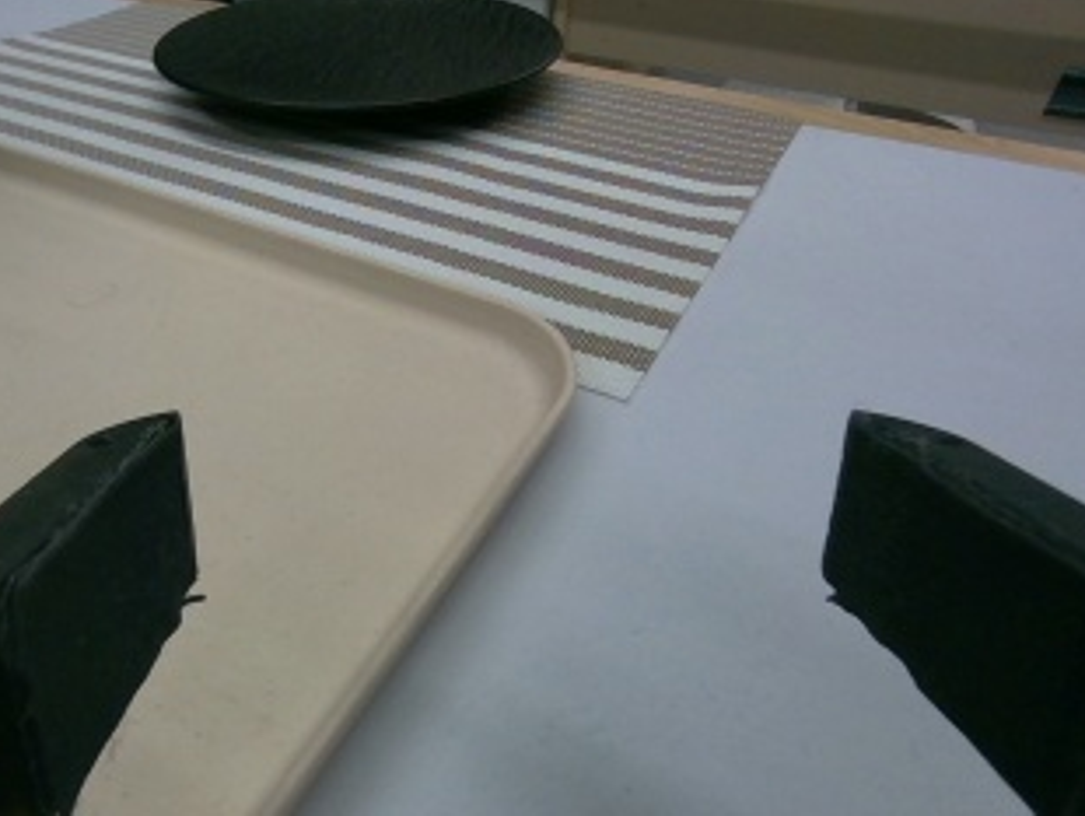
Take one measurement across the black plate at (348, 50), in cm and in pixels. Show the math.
True span ≈ 20.1 cm
Opposite edges: (155, 50), (558, 50)
Span in pixels = 558 − 155 = 403 px
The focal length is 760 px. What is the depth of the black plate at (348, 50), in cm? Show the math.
Distance = focal length × true span / span in pixels = 760 × 20.1 / 403 = 37.9 cm
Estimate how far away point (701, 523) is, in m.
0.174
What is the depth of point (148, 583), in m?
0.083
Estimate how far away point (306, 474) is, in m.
0.183
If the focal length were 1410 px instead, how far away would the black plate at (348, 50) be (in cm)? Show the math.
Distance = focal length × true span / span in pixels = 1410 × 20.1 / 403 = 70.3 cm
